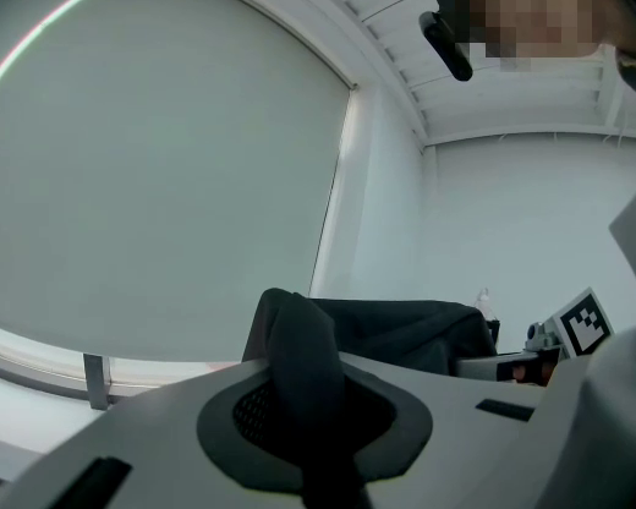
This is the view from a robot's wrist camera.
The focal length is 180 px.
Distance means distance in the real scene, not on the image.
direct distance the spot at pixel [456, 201]–the spot at pixel [297, 99] ... 55.9 in
depth offset the spot at pixel [456, 201] relative to the spot at pixel [186, 367] ... 26.3 in
farther from camera (the spot at pixel [295, 99] vs the spot at pixel [459, 204]) ... the spot at pixel [459, 204]
extra depth of the spot at pixel [451, 176] over the spot at pixel [365, 274] ... 20.1 in
camera range to the spot at pixel [297, 99] ... 30.6 in
3D dist the spot at pixel [451, 176] to the spot at pixel [459, 204] ... 11.1 in
